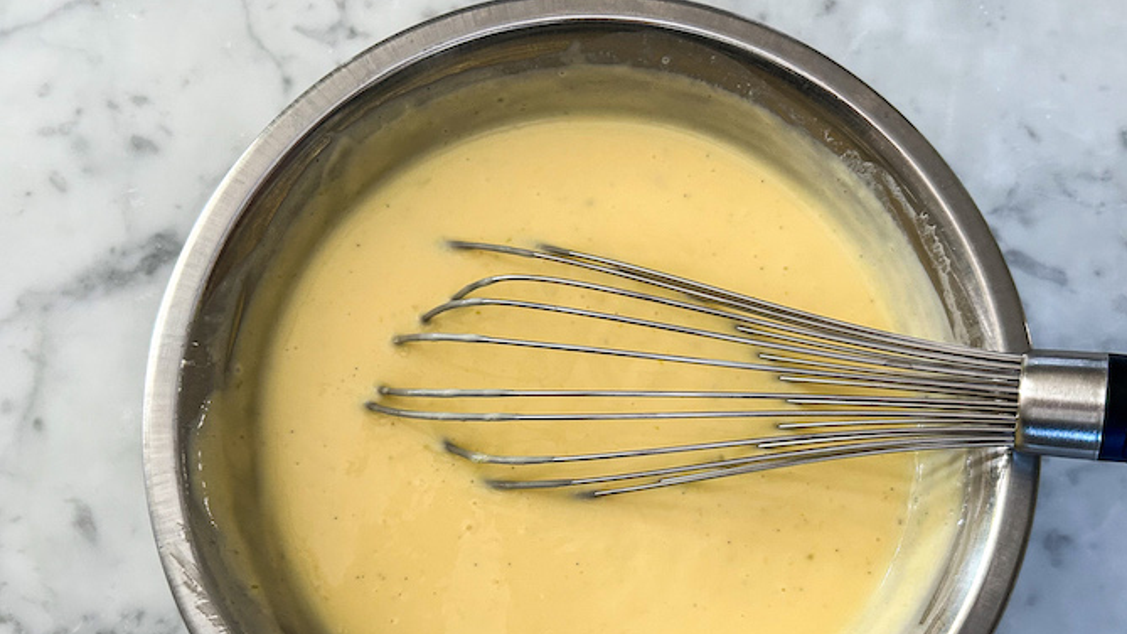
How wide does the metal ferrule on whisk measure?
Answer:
0.024 metres
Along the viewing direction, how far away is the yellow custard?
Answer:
0.391 metres
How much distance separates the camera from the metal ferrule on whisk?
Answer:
0.344 metres
